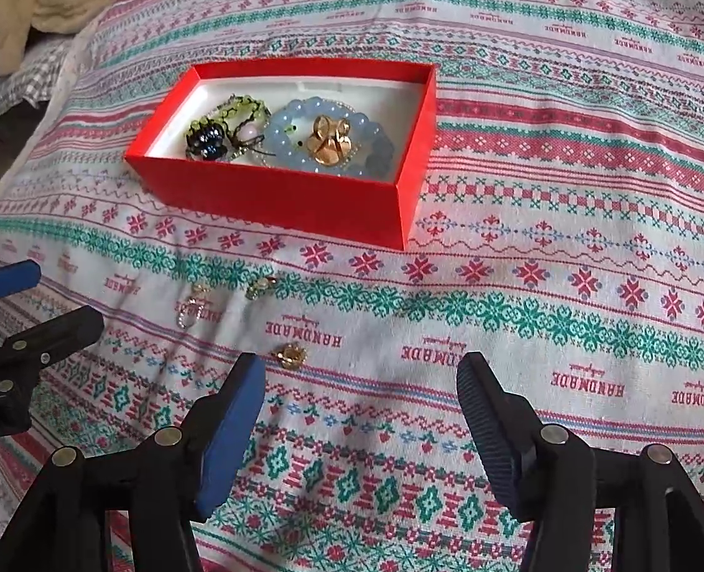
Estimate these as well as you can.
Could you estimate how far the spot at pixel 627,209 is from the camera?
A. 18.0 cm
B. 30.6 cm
A. 18.0 cm
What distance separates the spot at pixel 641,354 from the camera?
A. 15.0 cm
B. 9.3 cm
A. 15.0 cm
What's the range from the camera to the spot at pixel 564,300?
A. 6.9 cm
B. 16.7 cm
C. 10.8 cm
B. 16.7 cm
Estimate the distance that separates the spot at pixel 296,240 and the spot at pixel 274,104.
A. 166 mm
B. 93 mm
B. 93 mm
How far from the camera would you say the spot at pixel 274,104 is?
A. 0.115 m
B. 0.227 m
B. 0.227 m
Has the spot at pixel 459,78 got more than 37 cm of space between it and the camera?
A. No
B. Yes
A. No
